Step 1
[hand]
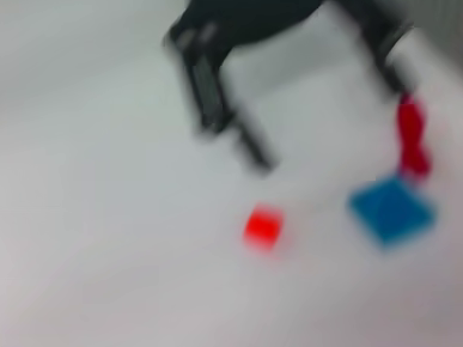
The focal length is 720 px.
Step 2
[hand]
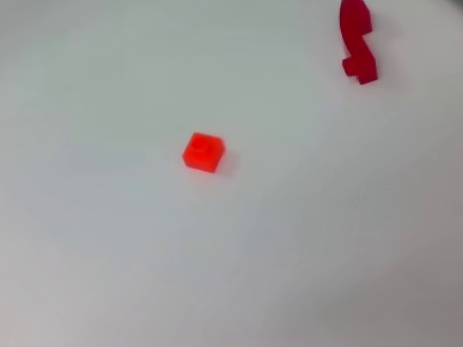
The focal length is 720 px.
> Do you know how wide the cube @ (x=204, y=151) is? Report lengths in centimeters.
1.8 centimetres.
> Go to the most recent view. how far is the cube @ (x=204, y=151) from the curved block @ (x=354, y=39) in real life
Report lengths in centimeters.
9.5 centimetres.
